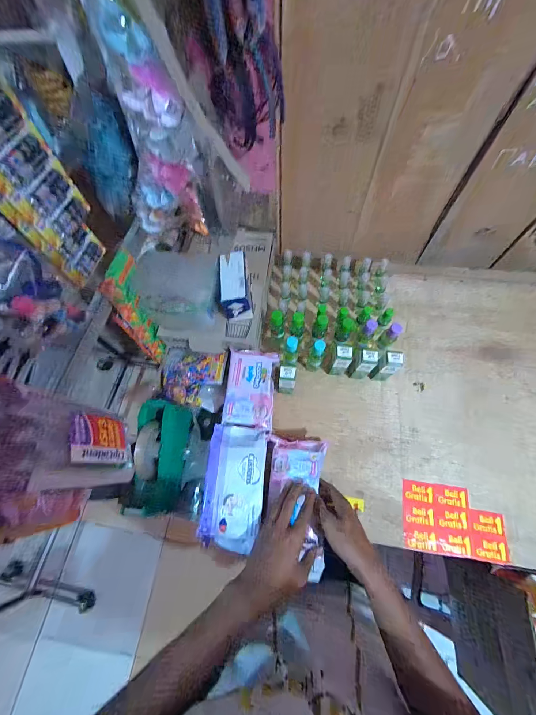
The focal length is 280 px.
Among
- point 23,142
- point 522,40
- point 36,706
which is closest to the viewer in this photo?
point 23,142

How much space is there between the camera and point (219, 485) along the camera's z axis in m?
0.46

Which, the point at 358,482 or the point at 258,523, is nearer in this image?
the point at 258,523

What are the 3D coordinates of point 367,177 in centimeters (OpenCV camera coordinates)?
(21.4, -38.6, 60.9)

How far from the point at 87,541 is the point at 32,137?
142.9cm

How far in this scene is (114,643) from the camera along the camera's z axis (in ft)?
3.63

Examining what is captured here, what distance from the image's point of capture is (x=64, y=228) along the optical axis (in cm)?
29.2

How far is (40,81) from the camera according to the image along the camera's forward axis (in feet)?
0.91

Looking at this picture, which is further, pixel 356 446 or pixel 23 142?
pixel 356 446

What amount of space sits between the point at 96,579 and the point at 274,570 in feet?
3.87

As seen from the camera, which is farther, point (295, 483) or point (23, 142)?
point (295, 483)

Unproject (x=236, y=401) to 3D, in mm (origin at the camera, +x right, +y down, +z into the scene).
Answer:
(-61, 85, 548)

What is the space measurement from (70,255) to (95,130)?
0.461ft

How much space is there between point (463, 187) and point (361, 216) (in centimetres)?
20.8

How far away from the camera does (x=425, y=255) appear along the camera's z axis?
2.515ft

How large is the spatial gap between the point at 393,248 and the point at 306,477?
62.9cm

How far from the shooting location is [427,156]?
1.845 feet

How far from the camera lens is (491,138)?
1.703 ft

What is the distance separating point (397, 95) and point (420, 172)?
16.0cm

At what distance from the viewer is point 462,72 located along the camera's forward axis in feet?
1.47

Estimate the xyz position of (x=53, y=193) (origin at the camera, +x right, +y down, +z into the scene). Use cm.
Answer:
(-20.4, -15.6, 27.1)

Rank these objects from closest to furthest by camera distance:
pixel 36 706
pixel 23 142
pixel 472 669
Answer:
pixel 23 142 < pixel 472 669 < pixel 36 706

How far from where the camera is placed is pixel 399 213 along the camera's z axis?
677 millimetres
